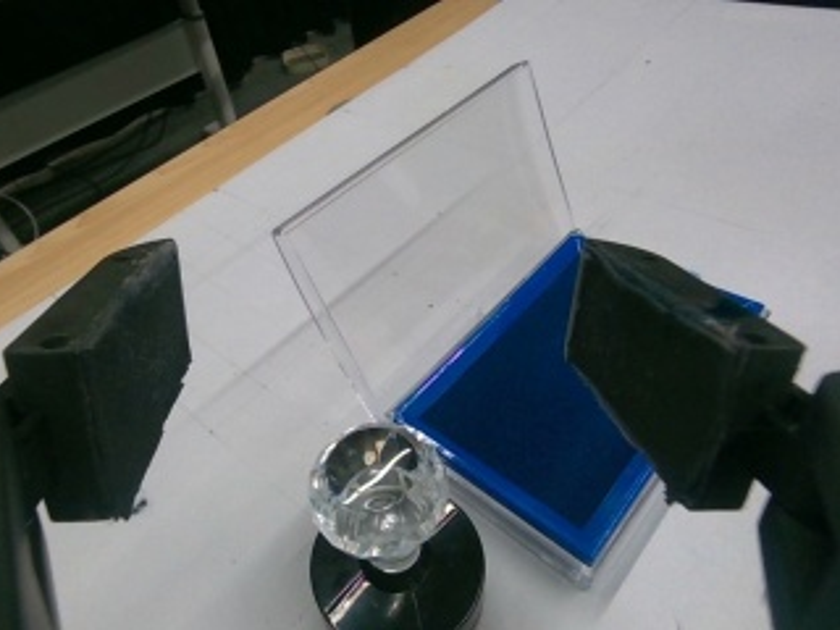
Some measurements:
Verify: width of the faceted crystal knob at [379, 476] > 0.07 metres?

No.

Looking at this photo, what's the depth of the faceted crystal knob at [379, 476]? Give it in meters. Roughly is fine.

About 0.14 metres.

